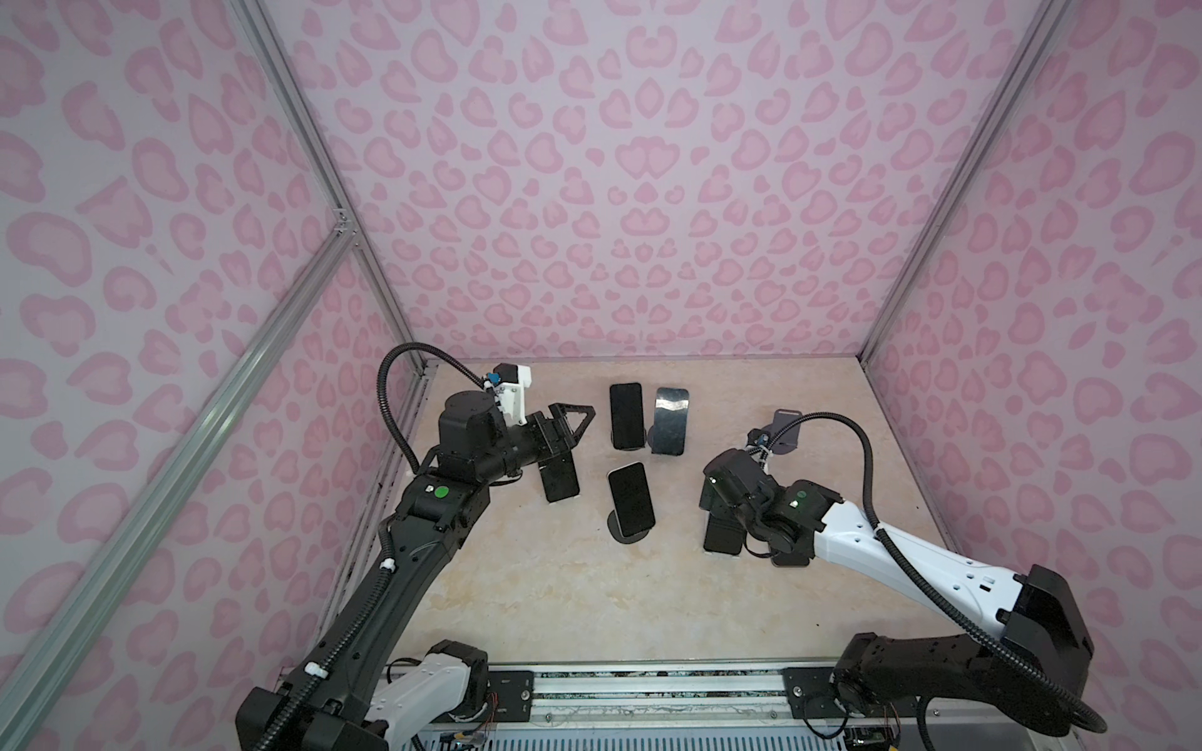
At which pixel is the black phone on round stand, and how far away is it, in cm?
(629, 485), 83.7 cm
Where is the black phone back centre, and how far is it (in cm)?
(626, 402), 99.5 cm
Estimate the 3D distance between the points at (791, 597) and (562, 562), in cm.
42.7
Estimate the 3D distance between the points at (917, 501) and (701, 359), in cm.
58.3
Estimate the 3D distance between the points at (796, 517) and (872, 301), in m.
0.813
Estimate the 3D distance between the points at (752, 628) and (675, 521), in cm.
23.3
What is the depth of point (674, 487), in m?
0.993
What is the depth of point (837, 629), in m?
0.821
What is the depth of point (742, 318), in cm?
117.3
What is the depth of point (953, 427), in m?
0.977
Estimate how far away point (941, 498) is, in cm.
101.4
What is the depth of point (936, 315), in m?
1.012
